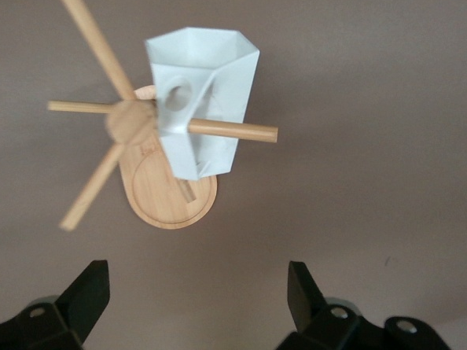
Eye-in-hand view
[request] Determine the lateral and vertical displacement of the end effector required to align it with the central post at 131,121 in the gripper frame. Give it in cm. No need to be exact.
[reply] 4cm to the left, 9cm up
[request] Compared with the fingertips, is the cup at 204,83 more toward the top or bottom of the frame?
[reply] top
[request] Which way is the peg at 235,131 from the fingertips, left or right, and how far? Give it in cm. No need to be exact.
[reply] 2cm to the right
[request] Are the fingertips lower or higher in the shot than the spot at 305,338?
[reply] higher
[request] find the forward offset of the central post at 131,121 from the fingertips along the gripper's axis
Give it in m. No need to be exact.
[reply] 0.01m
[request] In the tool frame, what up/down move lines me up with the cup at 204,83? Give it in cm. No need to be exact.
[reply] 11cm up
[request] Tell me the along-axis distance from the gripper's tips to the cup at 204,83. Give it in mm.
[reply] 42mm
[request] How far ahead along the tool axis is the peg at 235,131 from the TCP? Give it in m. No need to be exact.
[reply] 0.04m
